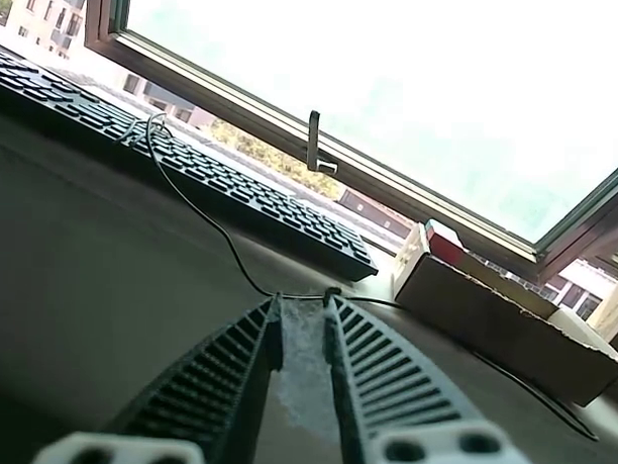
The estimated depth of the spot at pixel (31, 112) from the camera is 13.6 in.
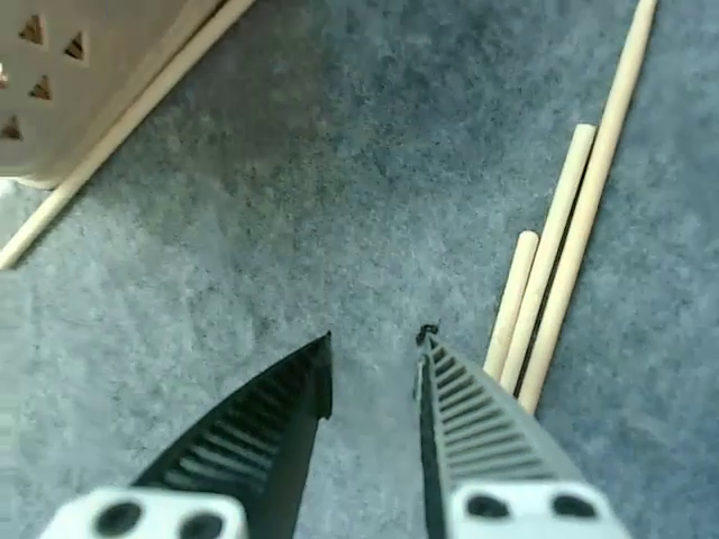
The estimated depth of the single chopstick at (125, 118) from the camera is 6.8 in.
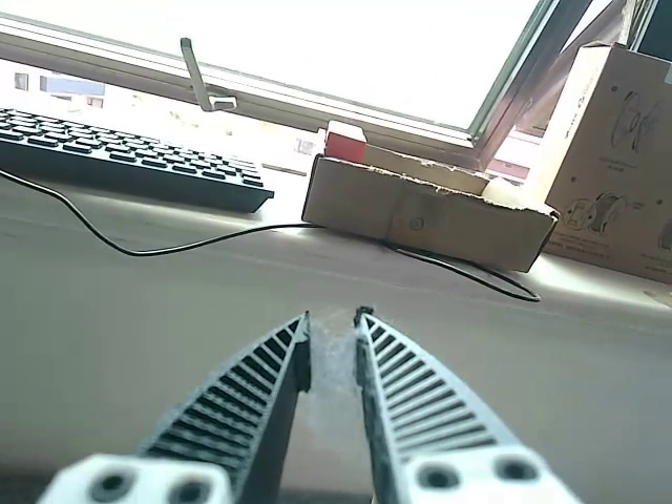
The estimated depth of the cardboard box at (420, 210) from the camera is 13.6 in.
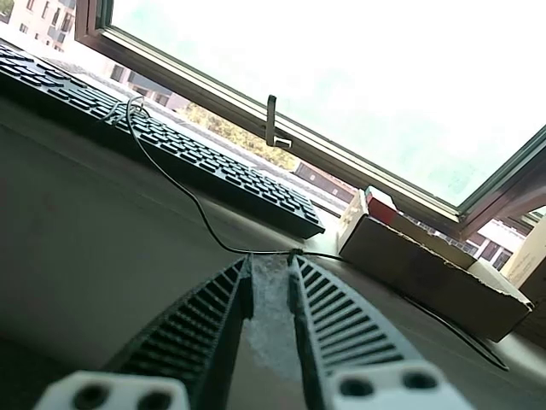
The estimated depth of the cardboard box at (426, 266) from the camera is 14.6 in.
